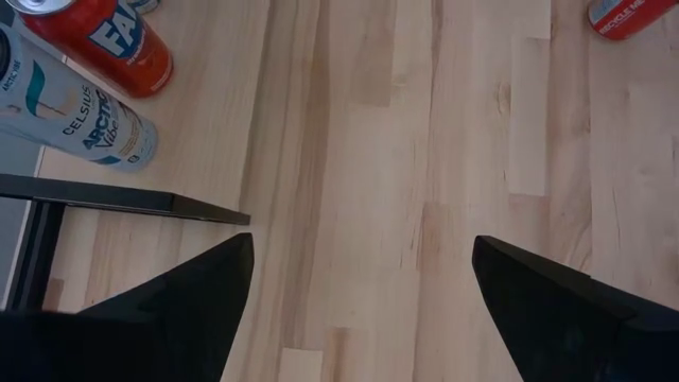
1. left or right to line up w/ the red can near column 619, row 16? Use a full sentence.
The side of the gripper that the red can near column 619, row 16 is on is the right.
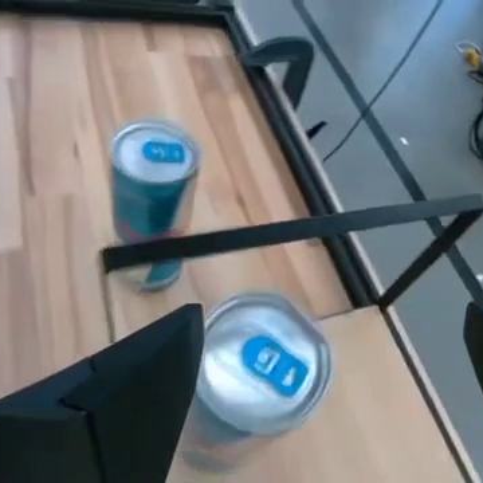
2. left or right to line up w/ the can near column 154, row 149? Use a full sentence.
The side of the gripper that the can near column 154, row 149 is on is the left.
